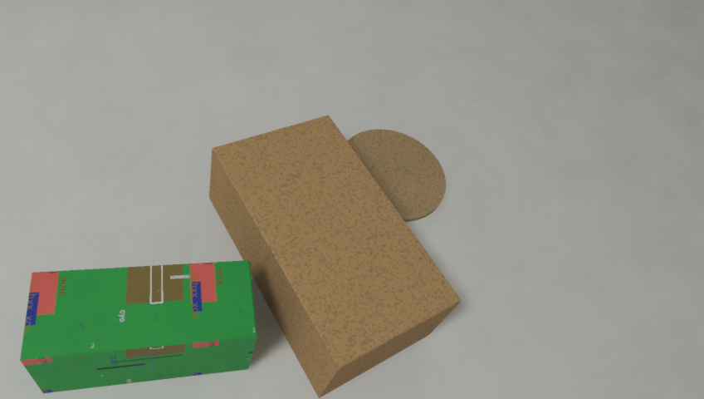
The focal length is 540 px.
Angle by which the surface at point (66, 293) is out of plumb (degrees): 90 degrees
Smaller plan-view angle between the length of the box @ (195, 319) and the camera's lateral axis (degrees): 11 degrees
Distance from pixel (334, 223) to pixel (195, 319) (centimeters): 9.9 centimetres
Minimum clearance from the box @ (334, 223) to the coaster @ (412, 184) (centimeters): 0.9 centimetres
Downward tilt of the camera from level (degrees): 52 degrees
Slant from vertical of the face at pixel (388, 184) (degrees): 90 degrees
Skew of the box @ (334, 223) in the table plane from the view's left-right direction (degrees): 58 degrees
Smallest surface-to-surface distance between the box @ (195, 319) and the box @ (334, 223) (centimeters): 1.3 centimetres
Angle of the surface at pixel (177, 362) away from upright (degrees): 0 degrees
